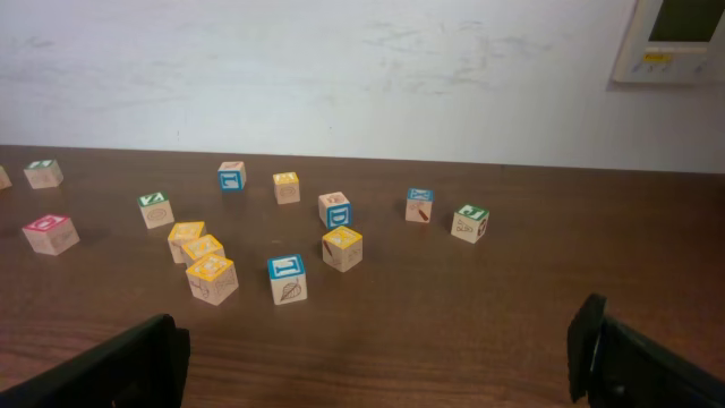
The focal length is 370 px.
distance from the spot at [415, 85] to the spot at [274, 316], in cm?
About 40.1 centimetres apart.

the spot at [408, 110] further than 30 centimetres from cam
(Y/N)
Y

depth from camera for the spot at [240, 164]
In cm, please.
Depth: 51.8 centimetres.

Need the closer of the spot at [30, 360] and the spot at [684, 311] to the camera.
Closer: the spot at [30, 360]

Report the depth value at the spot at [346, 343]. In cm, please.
Maybe 29.6 centimetres.

